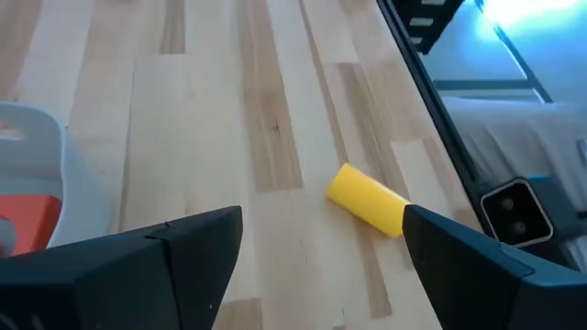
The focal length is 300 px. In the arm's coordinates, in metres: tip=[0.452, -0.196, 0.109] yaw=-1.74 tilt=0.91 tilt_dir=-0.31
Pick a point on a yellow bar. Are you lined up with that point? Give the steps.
Yellow bar: pixel (355, 192)
Going straight down, the gripper lands at: (285, 279)
Offset right in the image ≈ 0.045 m
Offset up in the image ≈ 0.055 m
Image right, in the arm's axes = (cos(yaw), sin(yaw)) = (cos(-1.74), sin(-1.74)) = (-0.168, -0.986)
Image up, in the arm's axes = (-sin(yaw), cos(yaw)) = (0.986, -0.168)
Move = offset right × image right + offset up × image up = 0.045 × (-0.168, -0.986) + 0.055 × (0.986, -0.168) = (0.047, -0.054) m
New position = tip + move = (0.452, -0.196) + (0.047, -0.054) = (0.499, -0.250) m
Length of the move = √(0.047² + (-0.054)²) = 0.072 m
Lined up (within 0.02 m)? 0.072 ≥ 0.02, so no
